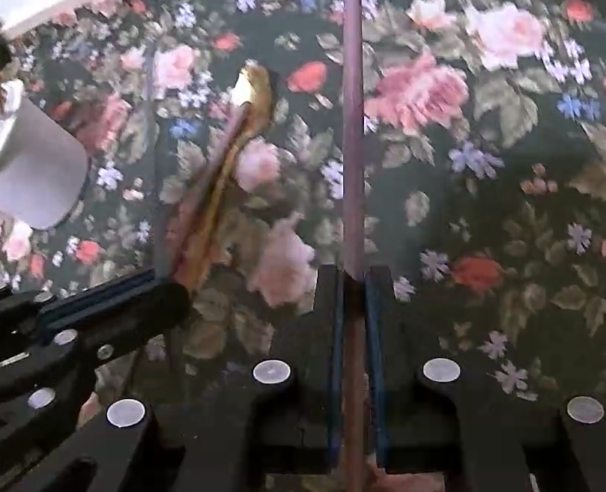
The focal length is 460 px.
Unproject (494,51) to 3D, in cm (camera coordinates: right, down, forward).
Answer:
(11.9, -11.8, 25.1)

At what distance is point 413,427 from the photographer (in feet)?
0.239

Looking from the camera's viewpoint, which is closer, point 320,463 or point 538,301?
point 320,463

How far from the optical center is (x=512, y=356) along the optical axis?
0.194m

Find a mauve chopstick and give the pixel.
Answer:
[353, 84]

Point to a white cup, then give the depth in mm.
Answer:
(22,159), 283 mm

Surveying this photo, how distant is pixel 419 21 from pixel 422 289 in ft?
0.606

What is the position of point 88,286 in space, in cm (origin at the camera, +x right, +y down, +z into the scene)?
(-15.4, 3.4, 30.8)

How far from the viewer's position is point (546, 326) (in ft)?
0.633

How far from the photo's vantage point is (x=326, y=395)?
0.266ft

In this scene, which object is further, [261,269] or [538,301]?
[261,269]

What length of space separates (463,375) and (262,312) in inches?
7.10

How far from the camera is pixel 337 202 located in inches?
9.82

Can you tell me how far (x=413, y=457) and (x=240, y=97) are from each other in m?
0.265

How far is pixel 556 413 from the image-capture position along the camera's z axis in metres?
0.069

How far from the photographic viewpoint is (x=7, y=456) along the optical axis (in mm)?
85

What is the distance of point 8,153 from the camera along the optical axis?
0.270m

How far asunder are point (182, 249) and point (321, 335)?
0.682 ft

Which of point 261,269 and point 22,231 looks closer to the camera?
point 261,269
